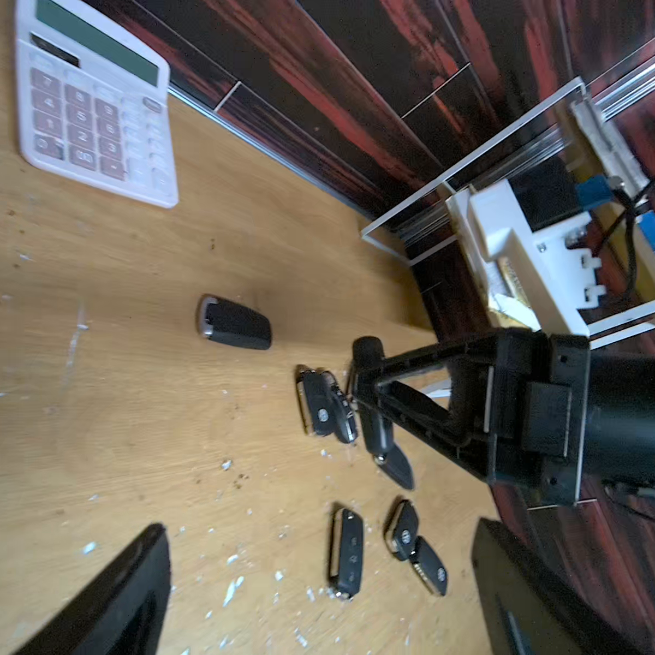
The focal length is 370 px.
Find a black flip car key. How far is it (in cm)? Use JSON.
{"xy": [400, 537], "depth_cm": 40.5}
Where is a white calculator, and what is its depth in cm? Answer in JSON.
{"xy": [91, 76], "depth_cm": 31.2}
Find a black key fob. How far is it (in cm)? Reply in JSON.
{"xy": [345, 549], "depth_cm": 33.6}
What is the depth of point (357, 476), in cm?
41.3
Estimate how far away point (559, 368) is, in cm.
14.6
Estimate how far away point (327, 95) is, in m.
0.517
